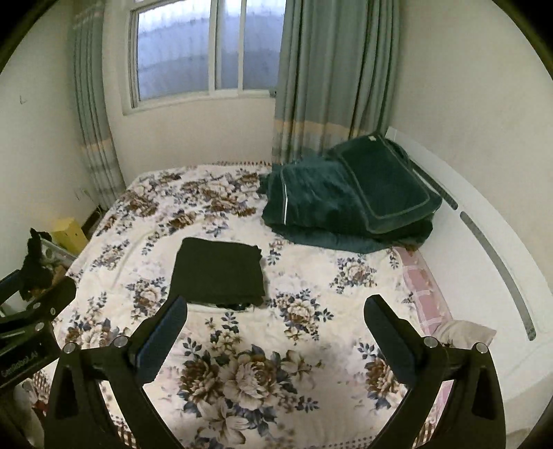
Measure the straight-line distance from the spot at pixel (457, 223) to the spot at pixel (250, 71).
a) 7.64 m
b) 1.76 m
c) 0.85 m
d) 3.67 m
b) 1.76 m
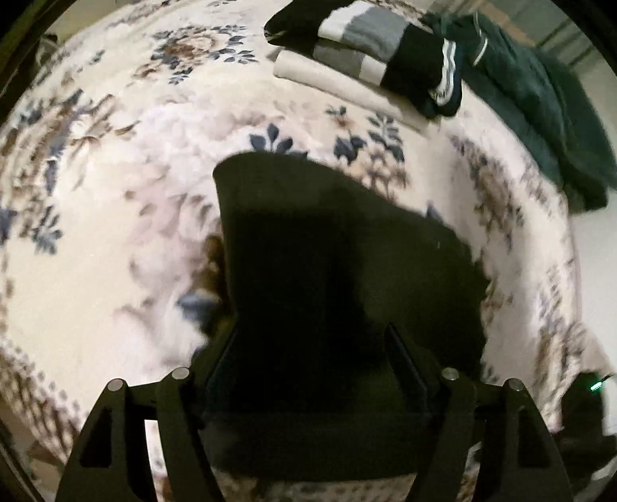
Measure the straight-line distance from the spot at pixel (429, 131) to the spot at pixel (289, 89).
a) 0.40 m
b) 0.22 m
b) 0.22 m
